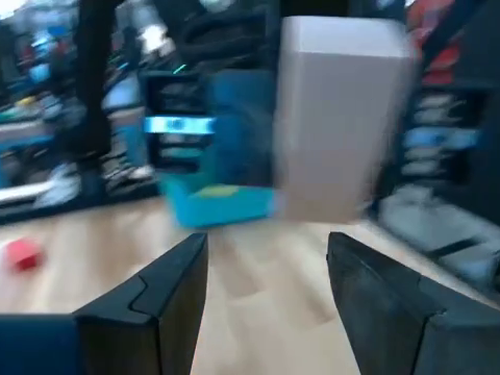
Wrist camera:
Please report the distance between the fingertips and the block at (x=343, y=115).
4.7cm away.

